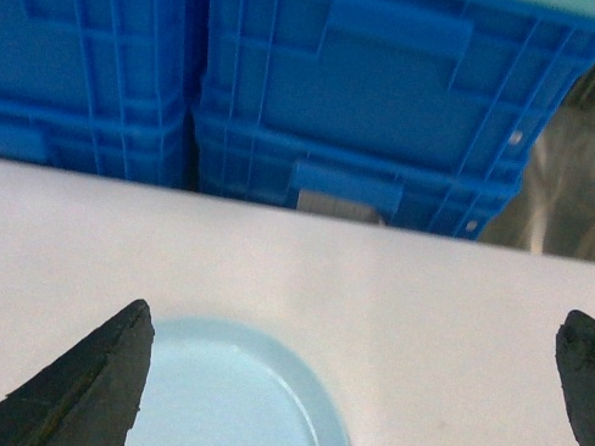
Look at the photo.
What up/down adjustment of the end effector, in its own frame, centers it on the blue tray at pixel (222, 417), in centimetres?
down: 19.0 centimeters
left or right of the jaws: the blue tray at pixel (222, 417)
left
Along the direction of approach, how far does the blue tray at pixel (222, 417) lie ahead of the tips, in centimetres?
11.6 centimeters
